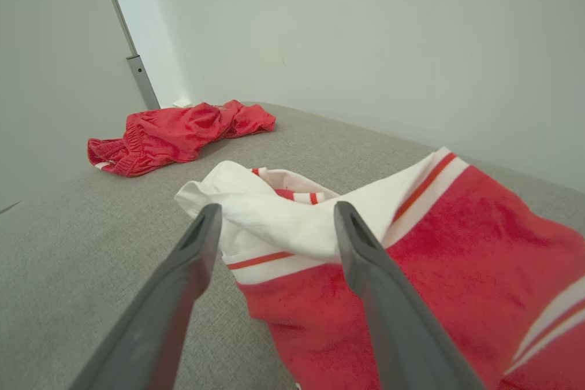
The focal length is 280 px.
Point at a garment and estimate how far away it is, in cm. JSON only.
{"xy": [168, 133], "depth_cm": 35.5}
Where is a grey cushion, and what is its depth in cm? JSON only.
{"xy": [75, 247], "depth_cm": 28.0}
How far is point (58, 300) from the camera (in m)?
0.235
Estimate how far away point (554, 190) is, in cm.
23.7
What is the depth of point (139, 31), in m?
0.919
